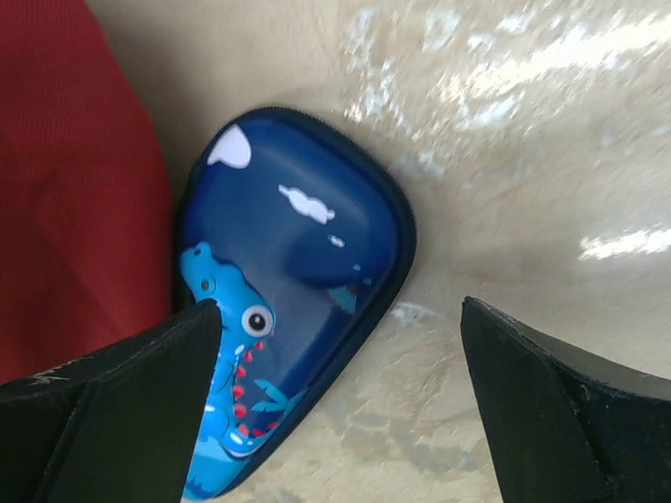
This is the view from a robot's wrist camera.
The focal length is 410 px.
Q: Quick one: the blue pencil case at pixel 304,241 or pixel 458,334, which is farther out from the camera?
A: pixel 458,334
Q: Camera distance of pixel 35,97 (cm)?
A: 14.0
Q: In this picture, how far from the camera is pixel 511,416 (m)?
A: 0.104
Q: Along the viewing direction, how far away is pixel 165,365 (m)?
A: 0.102
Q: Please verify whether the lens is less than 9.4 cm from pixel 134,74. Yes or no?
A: No.
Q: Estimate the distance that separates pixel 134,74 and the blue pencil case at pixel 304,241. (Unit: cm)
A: 14.4
